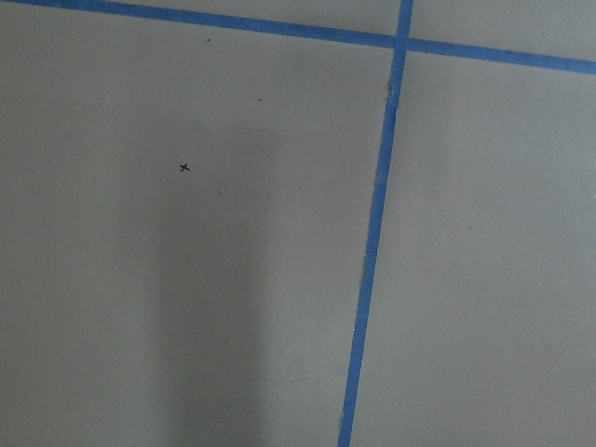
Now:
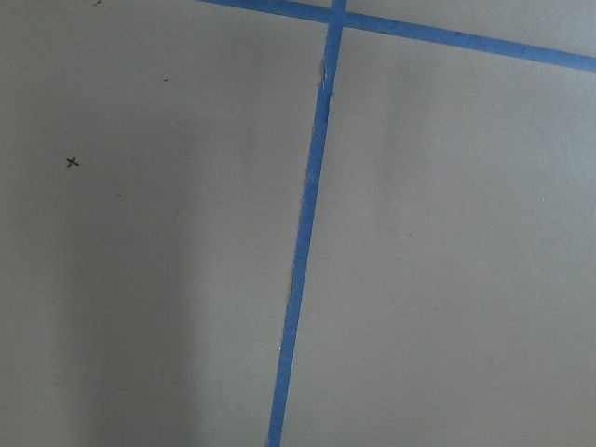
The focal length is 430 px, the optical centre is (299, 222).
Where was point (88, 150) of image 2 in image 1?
[196, 158]
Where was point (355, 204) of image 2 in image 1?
[419, 201]
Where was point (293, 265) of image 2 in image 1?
[365, 255]
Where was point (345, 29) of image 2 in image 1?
[408, 52]
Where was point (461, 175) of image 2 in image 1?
[515, 174]
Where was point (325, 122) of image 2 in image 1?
[392, 131]
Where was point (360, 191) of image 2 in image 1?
[424, 189]
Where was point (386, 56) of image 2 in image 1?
[444, 73]
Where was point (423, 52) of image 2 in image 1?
[477, 69]
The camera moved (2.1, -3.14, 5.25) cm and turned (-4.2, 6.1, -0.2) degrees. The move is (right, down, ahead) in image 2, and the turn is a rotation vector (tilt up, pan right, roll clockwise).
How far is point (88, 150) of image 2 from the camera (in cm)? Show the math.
Match in image 1: (196, 158)
Lens distortion: small
With the camera's turn undone = (196, 158) rotated by (4.2, -6.1, 0.2) degrees = (145, 122)
Disparity in x = 145 - 88 = 57 px
Pixels from centre = 145 - 299 = -154 px
Depth = (focal length × move right - pixels from centre × move ahead) / disparity = (430 × 2.1 - (-154) × 5.25) / 57 = (903 - (-808.5)) / 57 = 1711.5 / 57 = 30.0 cm
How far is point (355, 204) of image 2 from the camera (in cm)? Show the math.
Match in image 1: (419, 201)
Lens distortion: small
With the camera's turn undone = (419, 201) rotated by (4.2, -6.1, 0.2) degrees = (372, 170)
Disparity in y = 170 - 204 = -34 px
Pixels from centre = 170 - 222 = -52 px
Depth = (focal length × move down - pixels from centre × move ahead) / disparity = (430 × (-3.14) - (-52) × 5.25) / (-34) = (-1350.2 - (-273)) / (-34) = -1077.2 / (-34) = 31.7 cm
